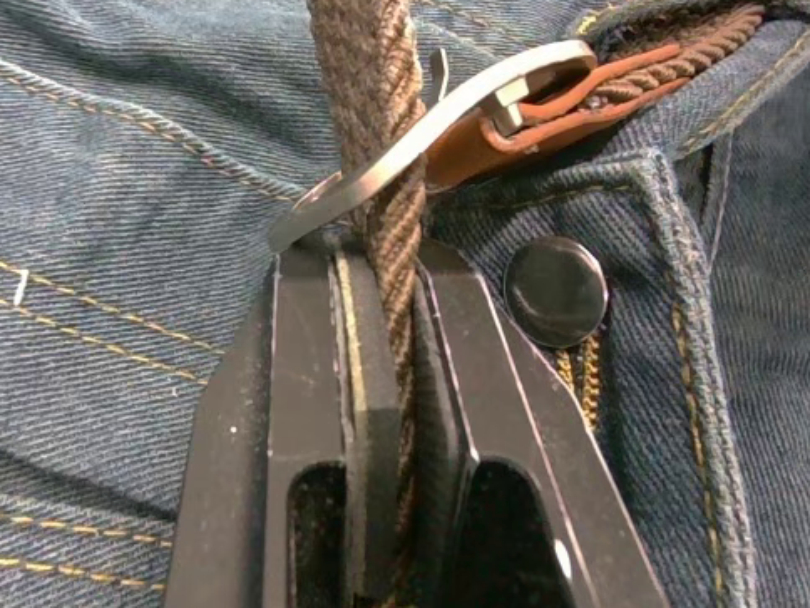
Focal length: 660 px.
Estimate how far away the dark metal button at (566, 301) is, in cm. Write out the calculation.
Physical size ≈ 1.5 cm
Endpoints: (516, 251), (594, 329)
Size in pixels = √((594 − 516)² + (329 − 251)²) = 110 px
Distance from the camera = focal length × physical size ÷ size in pixels = 660 × 1.5 ÷ 110 = 9.0 cm
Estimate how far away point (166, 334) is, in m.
0.09
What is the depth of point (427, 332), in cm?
6.8
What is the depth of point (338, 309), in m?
0.07
